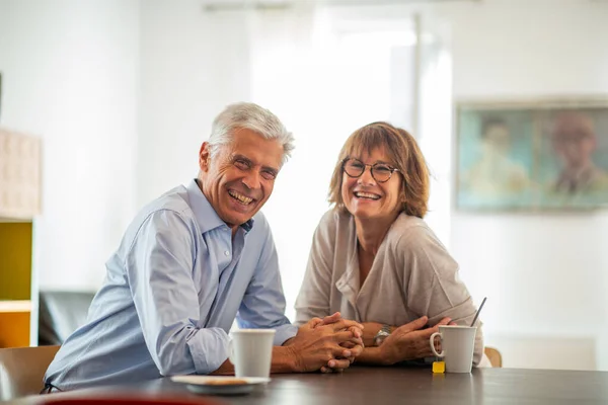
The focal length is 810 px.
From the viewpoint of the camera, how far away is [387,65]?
5.34m

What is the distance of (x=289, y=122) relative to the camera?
524cm

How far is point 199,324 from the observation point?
1.95 meters

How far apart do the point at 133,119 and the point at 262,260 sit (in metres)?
3.46

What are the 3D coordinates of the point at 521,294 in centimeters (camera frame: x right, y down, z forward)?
(136, 58, 507)

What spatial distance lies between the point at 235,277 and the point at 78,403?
1.43 m

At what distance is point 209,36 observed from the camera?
5523 mm

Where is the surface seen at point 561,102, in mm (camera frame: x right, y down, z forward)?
(1617, -626, 5074)

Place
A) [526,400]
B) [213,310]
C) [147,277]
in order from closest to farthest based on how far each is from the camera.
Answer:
1. [526,400]
2. [147,277]
3. [213,310]

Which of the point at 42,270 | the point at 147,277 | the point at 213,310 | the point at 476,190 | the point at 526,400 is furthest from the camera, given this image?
the point at 476,190

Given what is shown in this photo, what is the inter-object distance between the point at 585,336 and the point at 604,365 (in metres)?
0.21

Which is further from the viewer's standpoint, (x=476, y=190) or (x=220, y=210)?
(x=476, y=190)

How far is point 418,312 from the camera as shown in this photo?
7.55 feet

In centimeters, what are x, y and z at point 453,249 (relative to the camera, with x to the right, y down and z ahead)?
(95, 30, 514)

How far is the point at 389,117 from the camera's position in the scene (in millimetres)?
5309

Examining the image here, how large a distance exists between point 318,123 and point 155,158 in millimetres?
1159

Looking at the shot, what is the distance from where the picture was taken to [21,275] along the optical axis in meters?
3.46

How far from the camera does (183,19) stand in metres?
5.55

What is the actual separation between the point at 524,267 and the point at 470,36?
1515mm

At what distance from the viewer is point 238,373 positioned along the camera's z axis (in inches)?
62.8

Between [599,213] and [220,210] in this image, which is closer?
[220,210]

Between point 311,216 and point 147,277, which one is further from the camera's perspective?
point 311,216

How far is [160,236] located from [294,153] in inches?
129
